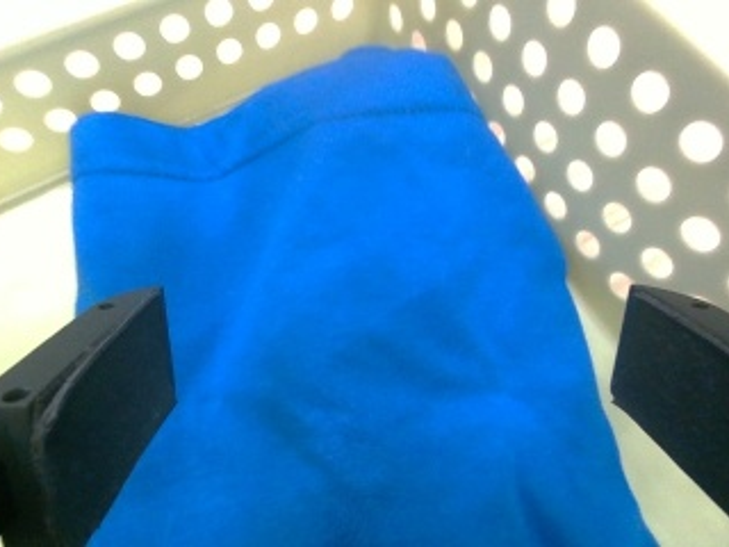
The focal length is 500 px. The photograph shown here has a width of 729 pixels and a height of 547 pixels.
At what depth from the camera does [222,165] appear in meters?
0.157

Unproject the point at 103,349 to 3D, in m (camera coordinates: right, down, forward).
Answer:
(-0.038, 0.011, 0.070)

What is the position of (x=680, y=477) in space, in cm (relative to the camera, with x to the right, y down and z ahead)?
(9.0, 5.8, 14.4)

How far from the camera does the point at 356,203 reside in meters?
0.138

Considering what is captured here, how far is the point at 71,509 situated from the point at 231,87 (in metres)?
0.154

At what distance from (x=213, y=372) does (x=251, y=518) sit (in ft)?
0.130

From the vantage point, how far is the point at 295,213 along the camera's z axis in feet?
0.454

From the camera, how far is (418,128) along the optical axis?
0.145 m

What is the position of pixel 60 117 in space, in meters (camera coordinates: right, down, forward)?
(-0.097, -0.050, 0.152)

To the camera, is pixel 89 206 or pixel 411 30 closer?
pixel 89 206

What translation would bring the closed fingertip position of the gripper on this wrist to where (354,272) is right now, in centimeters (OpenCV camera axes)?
(-0.7, -0.8, 1.9)

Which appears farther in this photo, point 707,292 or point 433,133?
point 433,133

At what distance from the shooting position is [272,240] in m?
0.140

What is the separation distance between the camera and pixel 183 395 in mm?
136

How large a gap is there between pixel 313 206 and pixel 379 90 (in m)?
0.041

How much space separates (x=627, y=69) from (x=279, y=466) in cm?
12.3

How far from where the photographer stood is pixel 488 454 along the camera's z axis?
13.0 cm

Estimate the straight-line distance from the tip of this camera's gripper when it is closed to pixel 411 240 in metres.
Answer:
0.031

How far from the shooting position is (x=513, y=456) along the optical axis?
13.2cm

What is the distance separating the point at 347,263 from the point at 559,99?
71 millimetres

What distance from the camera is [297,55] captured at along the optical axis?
0.185m

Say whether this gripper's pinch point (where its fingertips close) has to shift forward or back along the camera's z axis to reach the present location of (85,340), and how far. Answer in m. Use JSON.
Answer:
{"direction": "back", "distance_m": 0.044}

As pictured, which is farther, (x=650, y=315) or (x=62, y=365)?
(x=650, y=315)

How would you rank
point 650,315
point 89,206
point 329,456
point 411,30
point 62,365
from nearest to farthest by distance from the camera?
point 62,365 < point 650,315 < point 329,456 < point 89,206 < point 411,30

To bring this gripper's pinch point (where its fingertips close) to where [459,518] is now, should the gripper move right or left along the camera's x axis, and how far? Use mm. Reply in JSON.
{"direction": "right", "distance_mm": 18}

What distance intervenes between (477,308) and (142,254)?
0.098m

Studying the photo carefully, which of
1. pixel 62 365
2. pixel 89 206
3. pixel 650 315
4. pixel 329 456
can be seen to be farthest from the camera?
pixel 89 206
